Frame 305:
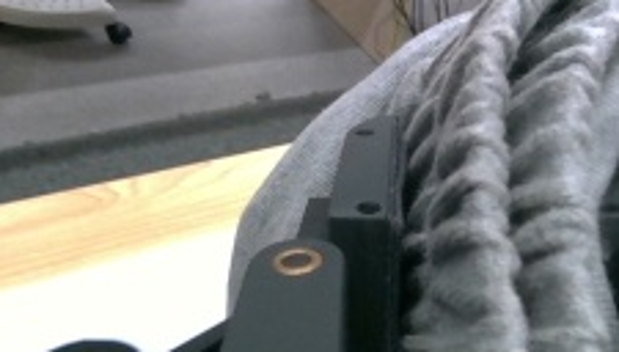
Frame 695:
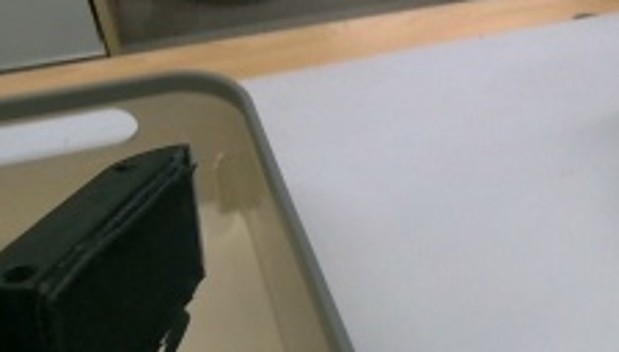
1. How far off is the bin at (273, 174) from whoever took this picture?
0.25m
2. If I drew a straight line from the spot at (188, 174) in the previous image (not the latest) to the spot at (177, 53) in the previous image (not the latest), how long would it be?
1.35m
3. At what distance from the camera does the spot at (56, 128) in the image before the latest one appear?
1.47m
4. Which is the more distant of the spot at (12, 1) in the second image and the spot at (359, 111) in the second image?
the spot at (12, 1) in the second image
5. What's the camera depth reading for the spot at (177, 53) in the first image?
1.76m
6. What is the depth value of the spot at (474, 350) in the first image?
0.07m
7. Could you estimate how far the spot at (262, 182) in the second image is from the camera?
0.27m
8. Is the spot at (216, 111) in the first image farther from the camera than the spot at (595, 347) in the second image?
yep
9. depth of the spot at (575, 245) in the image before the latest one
0.07m
